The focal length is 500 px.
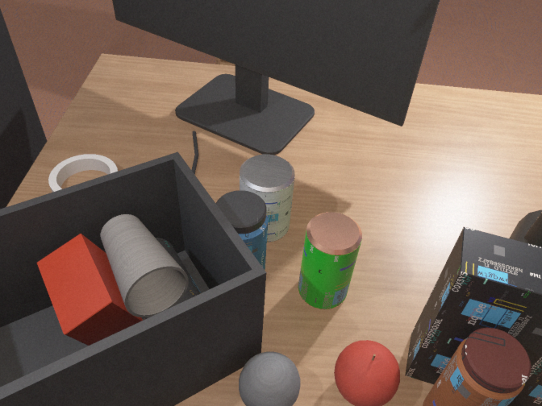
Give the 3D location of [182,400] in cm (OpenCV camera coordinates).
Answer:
(-9.7, 21.8, 55.3)

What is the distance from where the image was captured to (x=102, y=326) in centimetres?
50.6

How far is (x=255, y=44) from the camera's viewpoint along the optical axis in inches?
32.13

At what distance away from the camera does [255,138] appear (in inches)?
34.08

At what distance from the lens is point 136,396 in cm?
49.1

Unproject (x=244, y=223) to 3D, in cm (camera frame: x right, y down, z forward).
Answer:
(-2.9, 2.3, 56.2)

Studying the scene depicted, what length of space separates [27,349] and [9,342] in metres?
0.024

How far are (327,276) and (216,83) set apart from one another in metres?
0.536

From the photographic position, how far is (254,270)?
1.550ft

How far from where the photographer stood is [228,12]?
80.4 cm

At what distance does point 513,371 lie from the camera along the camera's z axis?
0.432 m

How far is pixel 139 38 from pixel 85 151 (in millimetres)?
1660

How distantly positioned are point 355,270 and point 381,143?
29.6 centimetres

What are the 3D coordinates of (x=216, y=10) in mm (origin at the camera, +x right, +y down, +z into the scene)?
(-88, -313, 815)

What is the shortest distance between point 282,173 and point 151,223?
0.179 meters

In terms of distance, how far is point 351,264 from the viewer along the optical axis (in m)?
0.582

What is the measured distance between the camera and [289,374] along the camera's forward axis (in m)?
0.516
